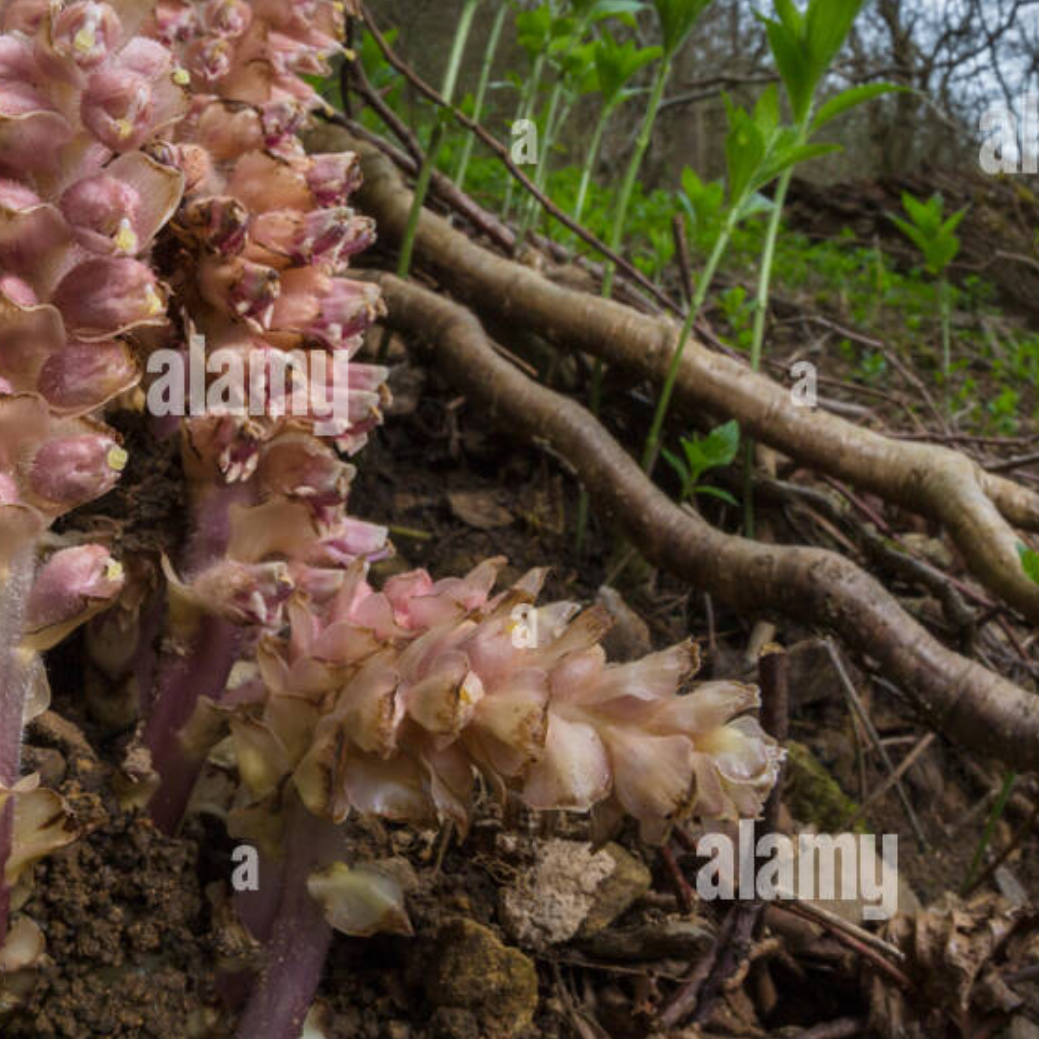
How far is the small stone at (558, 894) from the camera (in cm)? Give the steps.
Endpoints: (584, 841), (520, 944)
Actual span: about 2.2 cm
Span in the image = sqrt((584 - 520)^2 + (944 - 841)^2) = 121 px
Focal length: about 1860 px
Distance from the camera = focal length * actual span / span in the image = 1860 * 2.2 / 121 = 33.8 cm
